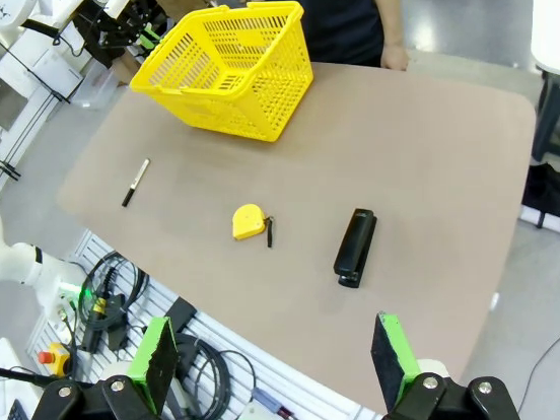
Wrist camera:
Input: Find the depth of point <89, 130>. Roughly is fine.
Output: 3025 mm
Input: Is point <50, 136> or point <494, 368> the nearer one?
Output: point <494, 368>
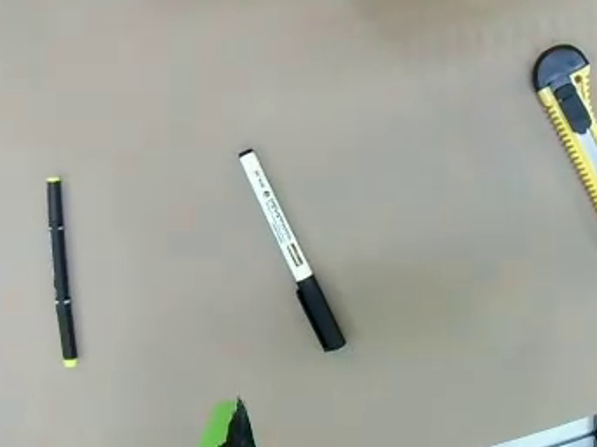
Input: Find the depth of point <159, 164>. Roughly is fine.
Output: 407 mm
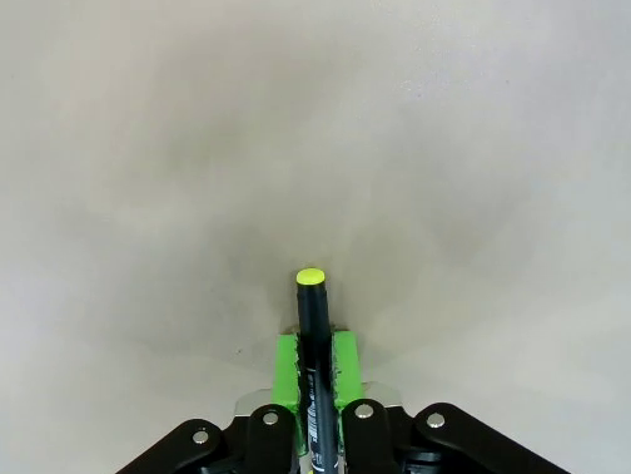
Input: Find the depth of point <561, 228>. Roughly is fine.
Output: 146 mm
